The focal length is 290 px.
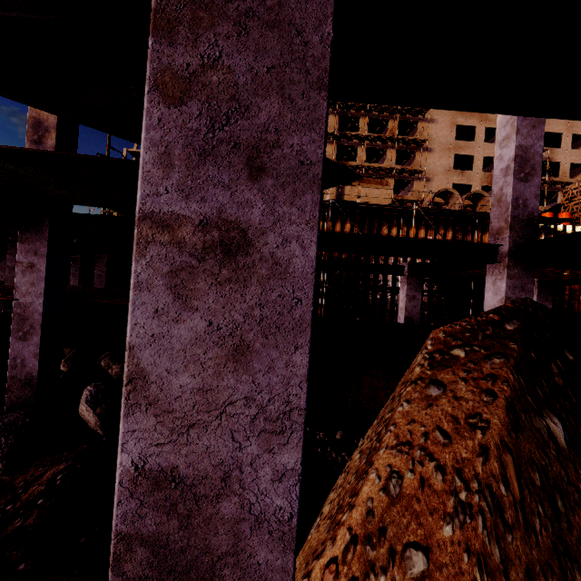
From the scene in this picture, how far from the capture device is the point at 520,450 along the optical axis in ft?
6.96

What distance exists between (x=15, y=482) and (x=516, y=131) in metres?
10.2

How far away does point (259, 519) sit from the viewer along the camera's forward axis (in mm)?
953

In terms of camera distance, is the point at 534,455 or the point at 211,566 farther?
the point at 534,455

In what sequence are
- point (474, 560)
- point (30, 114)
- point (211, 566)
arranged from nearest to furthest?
point (211, 566) → point (474, 560) → point (30, 114)

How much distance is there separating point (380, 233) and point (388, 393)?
9.25 metres

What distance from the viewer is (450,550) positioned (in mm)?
1872

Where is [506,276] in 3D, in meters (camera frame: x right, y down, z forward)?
(4.46, -0.29, 6.01)

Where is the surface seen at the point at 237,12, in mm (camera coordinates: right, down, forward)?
(-175, -918, 958)

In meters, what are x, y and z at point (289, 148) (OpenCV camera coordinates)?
(0.00, -0.47, 0.96)

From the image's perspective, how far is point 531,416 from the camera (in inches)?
91.0

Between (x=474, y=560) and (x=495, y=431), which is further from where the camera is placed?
(x=495, y=431)

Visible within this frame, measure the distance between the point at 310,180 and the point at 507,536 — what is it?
255 cm

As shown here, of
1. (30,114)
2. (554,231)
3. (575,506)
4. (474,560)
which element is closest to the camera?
(474,560)

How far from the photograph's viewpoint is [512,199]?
6020 millimetres

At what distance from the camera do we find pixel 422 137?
1547 inches

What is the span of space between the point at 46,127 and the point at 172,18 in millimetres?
7163

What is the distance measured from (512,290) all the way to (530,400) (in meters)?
4.56

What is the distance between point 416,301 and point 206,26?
446 inches

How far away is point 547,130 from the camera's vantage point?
130ft

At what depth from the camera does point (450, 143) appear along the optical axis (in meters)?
39.6

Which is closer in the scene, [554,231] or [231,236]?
[231,236]

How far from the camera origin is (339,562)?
201 centimetres
